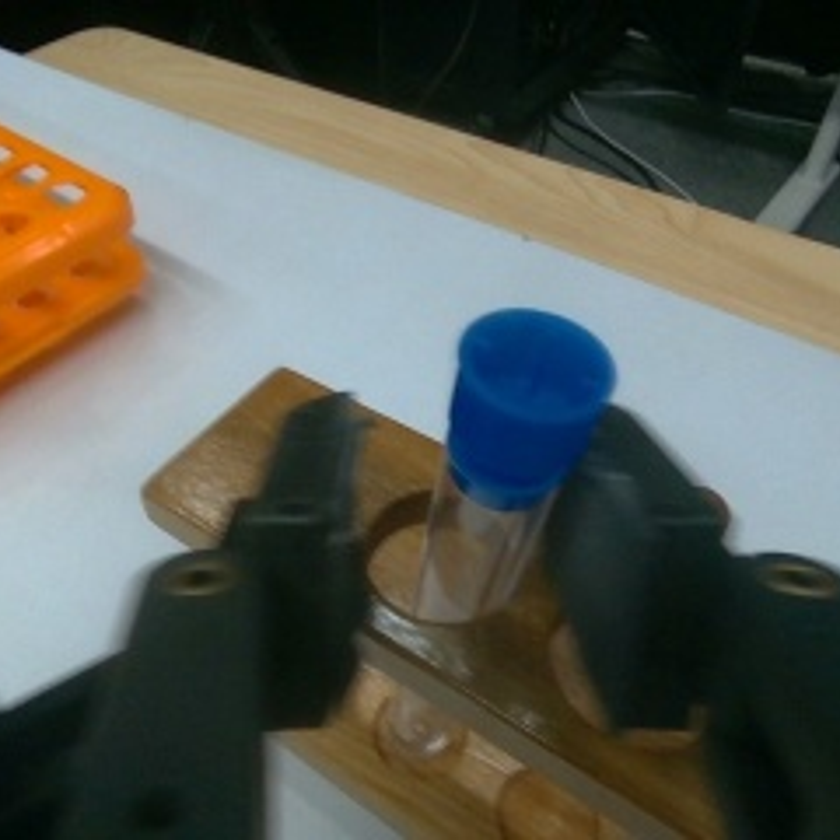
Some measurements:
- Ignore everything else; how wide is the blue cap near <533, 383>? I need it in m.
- 0.012 meters
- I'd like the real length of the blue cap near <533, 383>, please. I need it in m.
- 0.018 meters
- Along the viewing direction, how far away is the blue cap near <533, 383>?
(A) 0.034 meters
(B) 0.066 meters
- B
